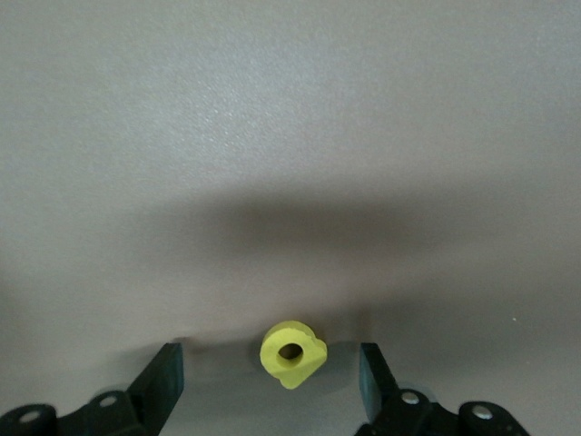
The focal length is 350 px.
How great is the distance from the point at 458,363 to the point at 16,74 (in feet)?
0.709

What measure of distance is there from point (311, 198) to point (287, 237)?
0.019 m

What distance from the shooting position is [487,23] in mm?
133

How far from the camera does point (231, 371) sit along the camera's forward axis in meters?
0.154

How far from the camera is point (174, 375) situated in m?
0.144

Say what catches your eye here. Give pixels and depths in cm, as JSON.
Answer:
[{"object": "yellow round-bowled letter", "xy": [290, 352], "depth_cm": 15.1}]

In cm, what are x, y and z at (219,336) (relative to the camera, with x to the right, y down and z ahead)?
(-3.2, 4.9, 15.1)

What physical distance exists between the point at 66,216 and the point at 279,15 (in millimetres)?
115

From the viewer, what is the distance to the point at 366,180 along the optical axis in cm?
14.2

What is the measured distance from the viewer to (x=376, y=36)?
0.133 metres

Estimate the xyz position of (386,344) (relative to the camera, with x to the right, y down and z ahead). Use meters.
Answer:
(0.041, 0.054, 0.153)

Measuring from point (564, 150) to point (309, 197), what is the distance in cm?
10.5

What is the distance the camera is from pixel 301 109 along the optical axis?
0.137m

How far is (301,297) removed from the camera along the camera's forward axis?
0.149m

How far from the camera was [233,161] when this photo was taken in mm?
139
